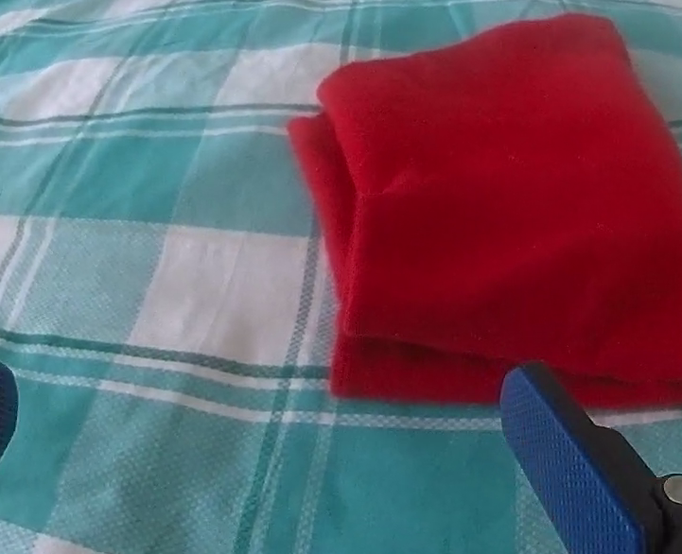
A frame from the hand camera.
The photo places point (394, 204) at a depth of 238 millimeters.
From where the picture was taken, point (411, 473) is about 211 millimeters away.
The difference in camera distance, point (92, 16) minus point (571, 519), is 392 millimeters.
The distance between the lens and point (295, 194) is 308 millimeters.
